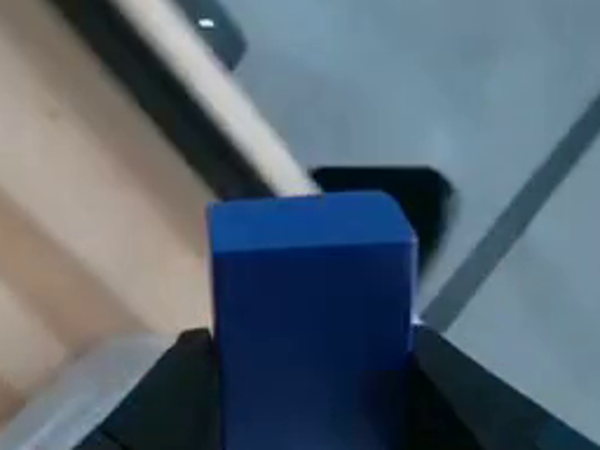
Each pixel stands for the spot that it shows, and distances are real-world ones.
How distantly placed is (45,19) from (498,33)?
1471 mm

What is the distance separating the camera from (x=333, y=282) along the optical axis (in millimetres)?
93

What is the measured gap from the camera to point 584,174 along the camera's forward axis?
5.950ft

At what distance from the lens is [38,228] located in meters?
0.322

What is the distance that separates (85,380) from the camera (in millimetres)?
313

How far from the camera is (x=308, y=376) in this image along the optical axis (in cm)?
9.7

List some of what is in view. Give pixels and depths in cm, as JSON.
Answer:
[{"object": "blue block", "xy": [312, 359], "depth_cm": 9.7}]

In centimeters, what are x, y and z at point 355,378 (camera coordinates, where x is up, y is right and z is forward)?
(-2.0, 0.7, 9.8)

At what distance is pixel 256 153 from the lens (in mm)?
373

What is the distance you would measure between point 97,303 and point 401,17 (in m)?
1.303

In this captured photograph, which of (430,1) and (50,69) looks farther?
(430,1)

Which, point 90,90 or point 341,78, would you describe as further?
point 341,78

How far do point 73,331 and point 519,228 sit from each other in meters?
1.493

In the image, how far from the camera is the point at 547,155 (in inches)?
68.89

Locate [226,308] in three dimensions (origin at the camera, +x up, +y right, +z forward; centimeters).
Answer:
(-1.0, -0.9, 9.2)

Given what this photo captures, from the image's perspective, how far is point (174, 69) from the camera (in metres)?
0.353

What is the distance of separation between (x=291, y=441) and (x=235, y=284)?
24 mm

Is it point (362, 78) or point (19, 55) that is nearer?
point (19, 55)
